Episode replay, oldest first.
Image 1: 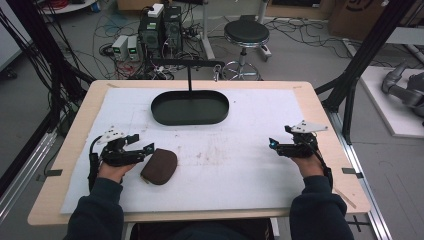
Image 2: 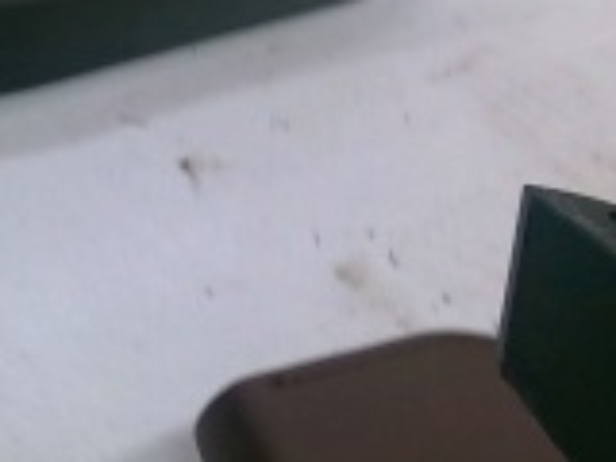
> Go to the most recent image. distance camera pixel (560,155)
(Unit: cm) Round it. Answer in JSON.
{"estimate_cm": 29}
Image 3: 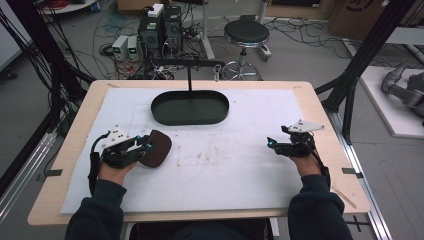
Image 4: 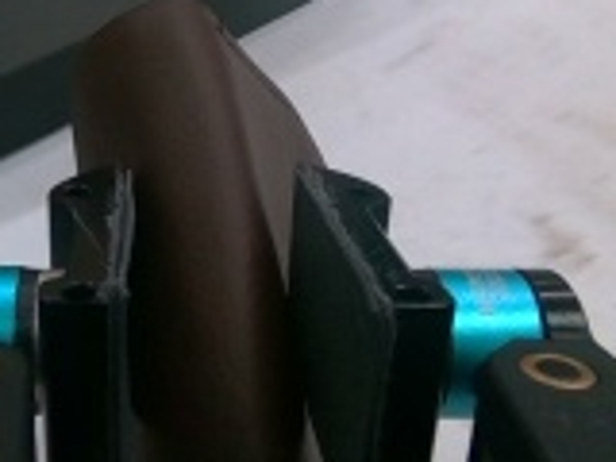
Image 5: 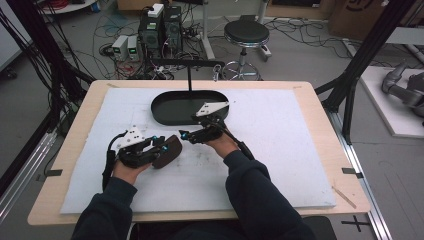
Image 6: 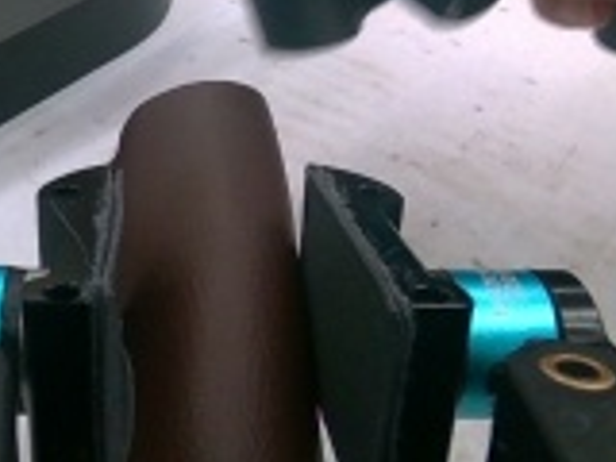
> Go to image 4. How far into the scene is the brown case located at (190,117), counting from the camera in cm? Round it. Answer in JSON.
{"estimate_cm": 12}
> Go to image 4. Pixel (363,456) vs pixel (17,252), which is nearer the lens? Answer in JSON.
{"estimate": "pixel (363,456)"}
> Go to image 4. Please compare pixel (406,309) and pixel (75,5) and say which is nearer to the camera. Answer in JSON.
{"estimate": "pixel (406,309)"}
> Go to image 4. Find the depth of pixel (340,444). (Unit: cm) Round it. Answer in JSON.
{"estimate_cm": 9}
